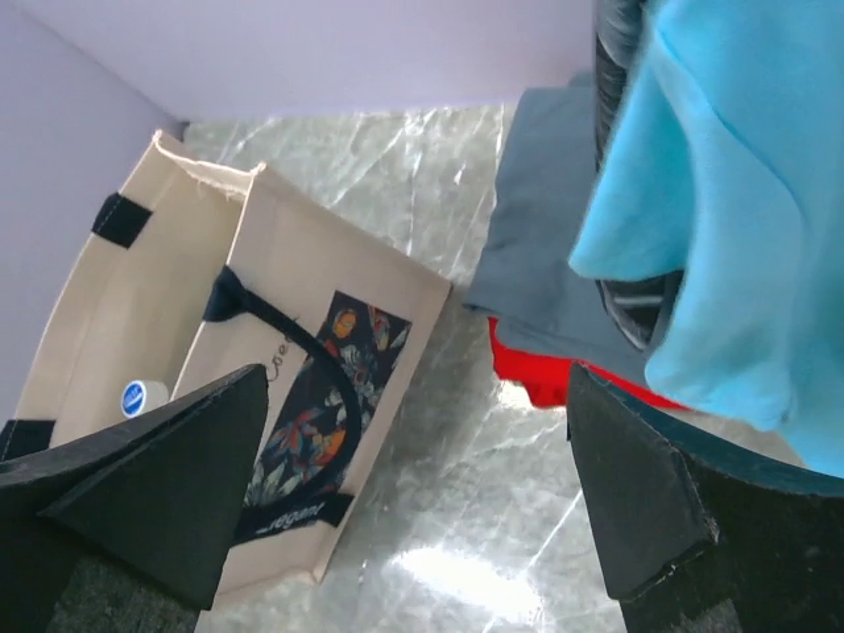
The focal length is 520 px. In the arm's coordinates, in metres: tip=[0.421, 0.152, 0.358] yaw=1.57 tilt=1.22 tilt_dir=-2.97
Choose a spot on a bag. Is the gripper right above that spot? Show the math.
Bag: at (325, 383)
Where the gripper would land: (602, 442)
Offset right in the image ≈ -0.185 m
Offset up in the image ≈ 0.042 m
Image right, in the arm's axes = (cos(yaw), sin(yaw)) = (cos(1.57), sin(1.57)) = (0.001, 1.000)
Image up, in the arm's axes = (-sin(yaw), cos(yaw)) = (-1.000, 0.001)
Move = offset right · image right + offset up · image up = -0.185 · (0.001, 1.000) + 0.042 · (-1.000, 0.001) = (-0.042, -0.185) m
New position = tip + move = (0.421, 0.152) + (-0.042, -0.185) = (0.379, -0.033) m
Length of the move = √((-0.042)² + (-0.185)²) = 0.190 m
Lined up (within 0.02 m)? 0.190 ≥ 0.02, so no
